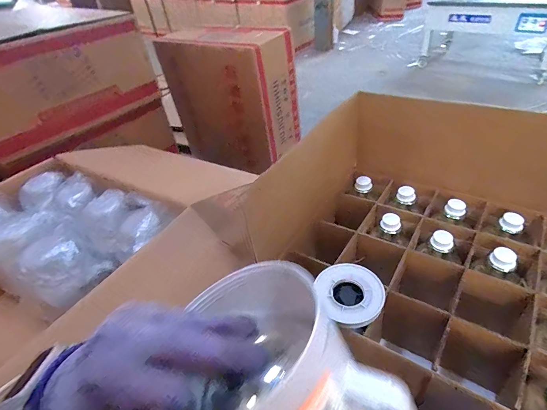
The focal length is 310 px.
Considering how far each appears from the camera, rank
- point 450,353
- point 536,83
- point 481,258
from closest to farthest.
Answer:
point 450,353 < point 481,258 < point 536,83

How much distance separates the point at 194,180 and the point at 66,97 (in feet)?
1.467

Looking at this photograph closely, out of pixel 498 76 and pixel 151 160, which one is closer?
pixel 151 160

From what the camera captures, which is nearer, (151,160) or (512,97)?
(151,160)

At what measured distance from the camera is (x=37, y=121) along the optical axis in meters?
0.907

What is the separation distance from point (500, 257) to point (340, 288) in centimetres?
31.9

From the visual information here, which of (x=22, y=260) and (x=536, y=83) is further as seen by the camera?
(x=536, y=83)

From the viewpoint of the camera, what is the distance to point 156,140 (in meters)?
1.249

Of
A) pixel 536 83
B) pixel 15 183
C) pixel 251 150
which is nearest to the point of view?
pixel 15 183

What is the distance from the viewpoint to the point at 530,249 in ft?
1.954

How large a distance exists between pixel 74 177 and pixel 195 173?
329mm

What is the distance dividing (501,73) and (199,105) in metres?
1.959

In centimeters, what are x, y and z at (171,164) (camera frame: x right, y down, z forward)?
(-31.7, -12.6, 101.0)

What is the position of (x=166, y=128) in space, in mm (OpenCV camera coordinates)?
(-411, -296, 1247)

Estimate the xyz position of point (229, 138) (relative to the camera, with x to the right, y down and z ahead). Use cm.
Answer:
(-19.6, -30.7, 146.6)

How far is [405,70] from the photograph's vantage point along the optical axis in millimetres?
2379

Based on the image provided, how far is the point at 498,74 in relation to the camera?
1.997m

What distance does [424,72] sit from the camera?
7.585 feet

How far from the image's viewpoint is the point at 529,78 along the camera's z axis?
1887mm

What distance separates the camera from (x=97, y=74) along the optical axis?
40.43 inches

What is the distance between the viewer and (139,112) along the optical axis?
1.113 metres

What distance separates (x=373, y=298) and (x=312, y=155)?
0.943 feet

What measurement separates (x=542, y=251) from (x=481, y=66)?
2.032 metres
